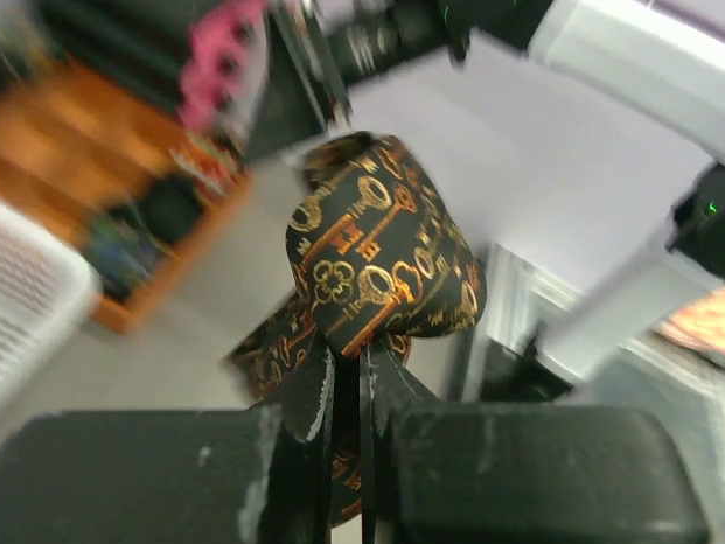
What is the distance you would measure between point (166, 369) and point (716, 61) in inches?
20.39

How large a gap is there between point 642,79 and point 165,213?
443mm

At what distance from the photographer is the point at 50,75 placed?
0.534m

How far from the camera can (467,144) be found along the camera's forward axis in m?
0.714

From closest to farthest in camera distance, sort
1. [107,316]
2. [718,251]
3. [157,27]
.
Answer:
[718,251]
[107,316]
[157,27]

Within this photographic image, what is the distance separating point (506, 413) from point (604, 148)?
0.740 meters

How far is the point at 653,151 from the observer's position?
645mm

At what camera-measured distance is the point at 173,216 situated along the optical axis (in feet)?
1.607

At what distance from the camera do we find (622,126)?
634 millimetres

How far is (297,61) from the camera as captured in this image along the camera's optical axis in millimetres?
324

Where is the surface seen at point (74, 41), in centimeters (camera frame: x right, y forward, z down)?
(-35.0, 55.0, -28.0)

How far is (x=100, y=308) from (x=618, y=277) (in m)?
0.491

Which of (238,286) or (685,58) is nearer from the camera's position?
(685,58)

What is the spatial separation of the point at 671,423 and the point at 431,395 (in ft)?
0.177

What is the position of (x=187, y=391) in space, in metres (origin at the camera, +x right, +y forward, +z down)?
(-0.178, 0.464, 0.122)

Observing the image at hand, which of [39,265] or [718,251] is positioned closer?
[718,251]

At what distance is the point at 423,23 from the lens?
0.344m

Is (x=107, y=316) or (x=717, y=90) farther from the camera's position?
(x=107, y=316)

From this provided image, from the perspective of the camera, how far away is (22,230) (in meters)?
0.373

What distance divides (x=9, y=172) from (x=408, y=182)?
504 millimetres

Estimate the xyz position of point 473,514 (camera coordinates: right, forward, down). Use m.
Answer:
(0.009, 0.035, 0.019)

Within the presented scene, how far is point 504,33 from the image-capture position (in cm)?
32.3

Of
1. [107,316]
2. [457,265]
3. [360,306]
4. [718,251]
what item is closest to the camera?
[360,306]
